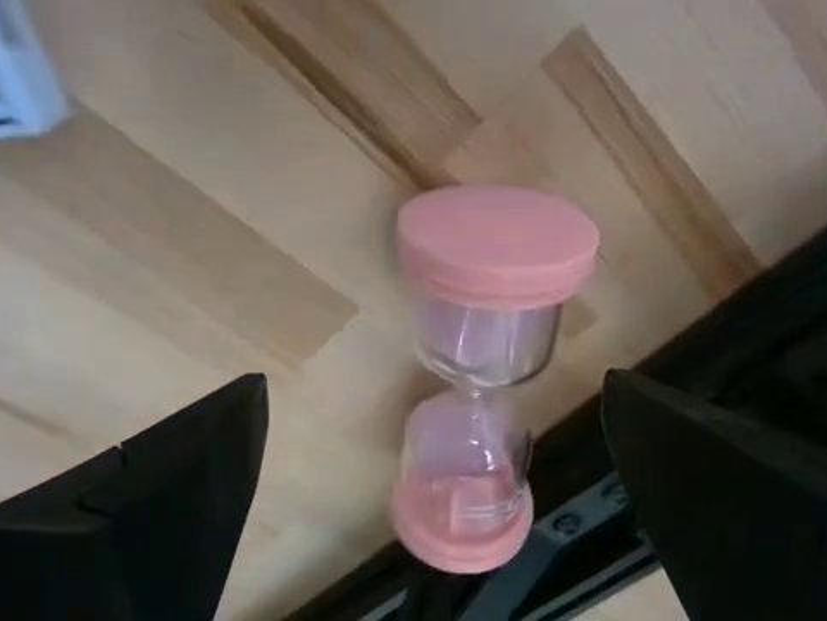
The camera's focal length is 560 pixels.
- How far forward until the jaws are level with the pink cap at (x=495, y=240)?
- 1.7cm
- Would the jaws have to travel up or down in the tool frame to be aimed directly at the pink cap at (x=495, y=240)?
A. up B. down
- A.
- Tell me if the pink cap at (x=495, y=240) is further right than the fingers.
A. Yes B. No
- A.
